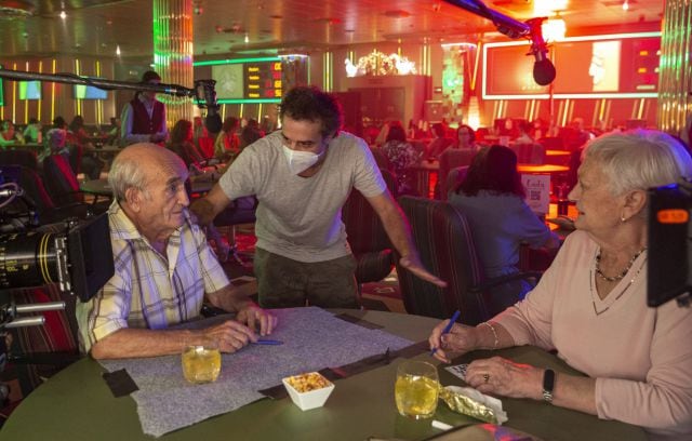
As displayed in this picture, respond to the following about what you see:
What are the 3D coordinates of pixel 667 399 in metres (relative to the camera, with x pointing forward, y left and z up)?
(1.41, -0.70, -0.39)

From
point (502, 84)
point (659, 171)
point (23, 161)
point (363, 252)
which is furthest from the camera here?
point (502, 84)

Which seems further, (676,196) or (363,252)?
(363,252)

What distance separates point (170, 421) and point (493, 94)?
16.0 m

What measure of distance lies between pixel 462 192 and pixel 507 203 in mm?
258

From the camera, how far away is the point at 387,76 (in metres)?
17.2

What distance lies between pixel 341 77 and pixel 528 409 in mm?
18012

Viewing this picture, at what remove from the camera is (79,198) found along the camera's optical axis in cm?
615

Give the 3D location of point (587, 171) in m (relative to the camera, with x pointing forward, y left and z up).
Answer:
(1.62, -0.60, 0.12)

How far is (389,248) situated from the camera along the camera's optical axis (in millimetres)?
4281

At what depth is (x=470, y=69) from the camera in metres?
16.7

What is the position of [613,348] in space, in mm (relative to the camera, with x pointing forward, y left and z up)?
(1592, -655, -313)

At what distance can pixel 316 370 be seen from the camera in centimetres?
162

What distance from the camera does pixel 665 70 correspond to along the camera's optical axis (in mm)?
4578

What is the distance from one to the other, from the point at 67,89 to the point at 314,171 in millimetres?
20490

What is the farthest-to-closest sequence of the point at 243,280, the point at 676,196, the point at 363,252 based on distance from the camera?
1. the point at 243,280
2. the point at 363,252
3. the point at 676,196

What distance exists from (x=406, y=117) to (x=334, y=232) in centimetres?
1452

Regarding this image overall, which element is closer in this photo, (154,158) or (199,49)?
(154,158)

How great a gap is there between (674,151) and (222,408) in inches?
46.6

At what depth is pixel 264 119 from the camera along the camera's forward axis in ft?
63.3

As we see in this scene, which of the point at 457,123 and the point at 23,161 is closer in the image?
the point at 23,161

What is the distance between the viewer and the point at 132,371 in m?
1.61

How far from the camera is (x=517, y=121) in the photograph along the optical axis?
14766 mm
